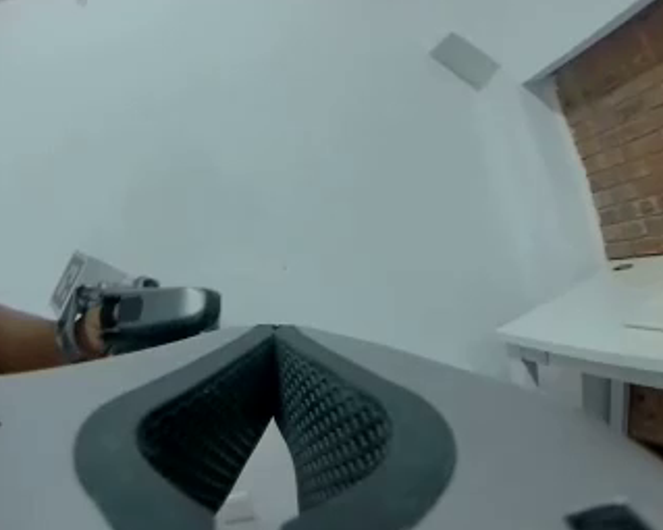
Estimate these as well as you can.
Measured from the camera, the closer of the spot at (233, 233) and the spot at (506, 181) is the spot at (233, 233).
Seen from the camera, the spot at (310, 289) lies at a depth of 81.5 cm.
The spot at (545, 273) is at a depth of 95.9 cm.
